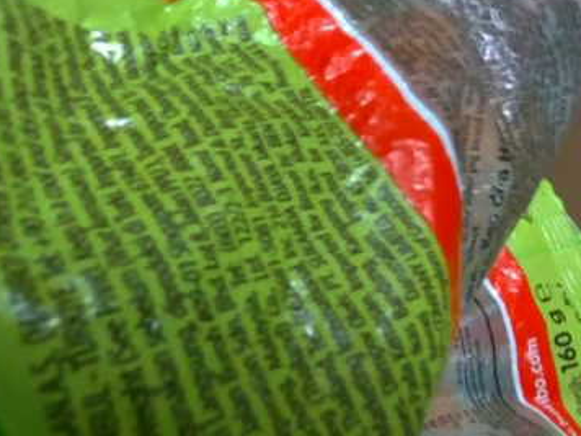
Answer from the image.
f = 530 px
- If I'm looking through this camera, how far away is pixel <570, 7>?
- 93 mm.
- Which one is deeper in the image, pixel <485, 23> or pixel <503, 327>?
- Pixel <503, 327> is farther.
- Let me check the distance from pixel <487, 361> to pixel <513, 409>.
- ~13 mm
- Estimate depth: pixel <555, 402>.
- Around 120 mm.
- Could you estimate how far pixel <513, 409> is from the camera?
- Estimated at 120 mm.
- Check if pixel <570, 59> is closer to camera than pixel <487, 361>. Write 1 for yes and 0 for no.
- 1
